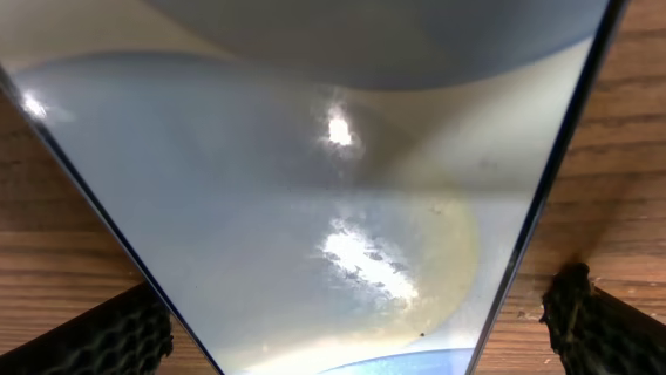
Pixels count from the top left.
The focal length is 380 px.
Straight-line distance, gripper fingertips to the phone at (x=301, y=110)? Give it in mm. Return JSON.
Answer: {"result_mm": 62}
